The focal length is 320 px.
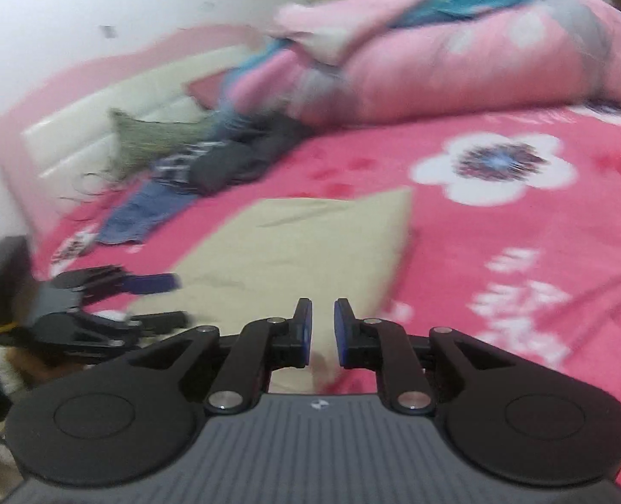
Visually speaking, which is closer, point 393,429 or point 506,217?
point 393,429

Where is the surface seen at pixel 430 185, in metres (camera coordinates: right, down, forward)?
(0.160, -0.088, 0.399)

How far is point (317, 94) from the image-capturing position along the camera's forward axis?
69.6 cm

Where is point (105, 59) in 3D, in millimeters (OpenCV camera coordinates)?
(-912, -822, 1003)

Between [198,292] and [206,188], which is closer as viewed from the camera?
[198,292]

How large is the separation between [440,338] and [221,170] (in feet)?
2.087

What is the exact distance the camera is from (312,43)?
0.628 metres

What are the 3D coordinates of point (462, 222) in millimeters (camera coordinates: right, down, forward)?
(157, -29, 307)

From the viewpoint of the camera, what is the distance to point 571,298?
17.6 cm

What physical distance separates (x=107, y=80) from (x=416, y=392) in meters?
1.525

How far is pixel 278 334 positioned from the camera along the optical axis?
0.097m

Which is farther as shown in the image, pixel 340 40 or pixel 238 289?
pixel 340 40

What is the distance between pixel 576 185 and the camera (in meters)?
0.288

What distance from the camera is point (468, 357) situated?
0.074m

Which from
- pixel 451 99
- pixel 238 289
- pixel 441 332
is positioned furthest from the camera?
pixel 451 99

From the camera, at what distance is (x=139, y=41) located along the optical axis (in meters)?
1.117

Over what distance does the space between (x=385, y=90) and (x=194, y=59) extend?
3.899 ft

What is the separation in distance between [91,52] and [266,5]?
1.221 metres

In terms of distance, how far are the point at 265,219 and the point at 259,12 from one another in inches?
77.08

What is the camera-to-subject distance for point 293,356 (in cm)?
9.1

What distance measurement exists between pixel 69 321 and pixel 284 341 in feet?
0.672

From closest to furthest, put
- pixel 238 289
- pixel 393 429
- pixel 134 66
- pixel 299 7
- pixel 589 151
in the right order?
pixel 393 429 < pixel 238 289 < pixel 589 151 < pixel 299 7 < pixel 134 66

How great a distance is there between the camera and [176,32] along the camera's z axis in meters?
1.228
